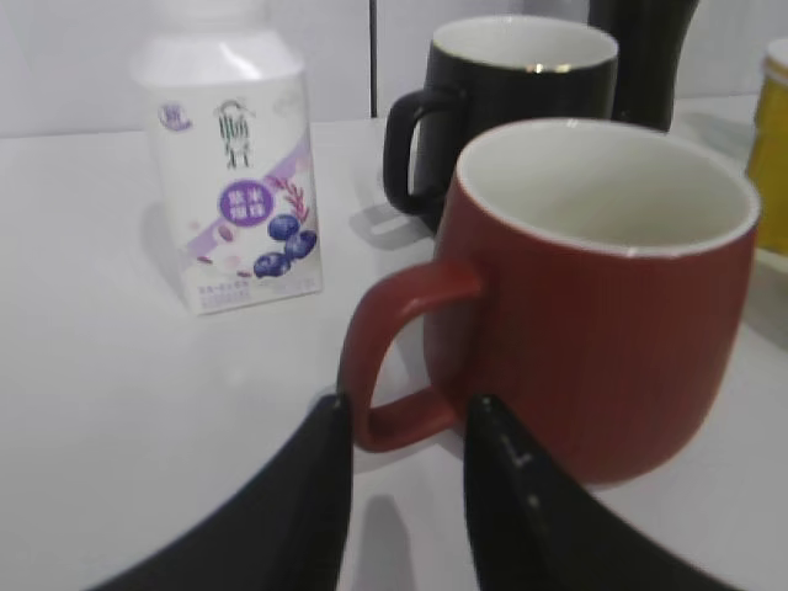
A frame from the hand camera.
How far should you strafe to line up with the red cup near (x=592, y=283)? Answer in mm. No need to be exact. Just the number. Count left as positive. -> -43
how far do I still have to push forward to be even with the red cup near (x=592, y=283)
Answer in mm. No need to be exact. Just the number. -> 30
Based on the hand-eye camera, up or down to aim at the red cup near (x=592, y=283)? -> up
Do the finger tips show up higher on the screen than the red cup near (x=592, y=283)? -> no
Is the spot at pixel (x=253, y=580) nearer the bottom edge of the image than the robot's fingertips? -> yes
